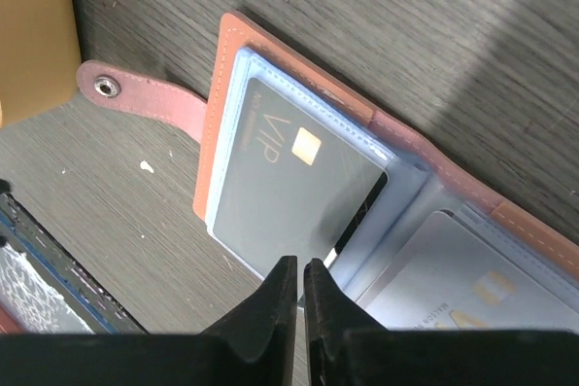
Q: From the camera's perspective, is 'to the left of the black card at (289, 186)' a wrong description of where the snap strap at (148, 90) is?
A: No.
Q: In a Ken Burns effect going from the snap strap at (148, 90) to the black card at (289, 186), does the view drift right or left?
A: Right.
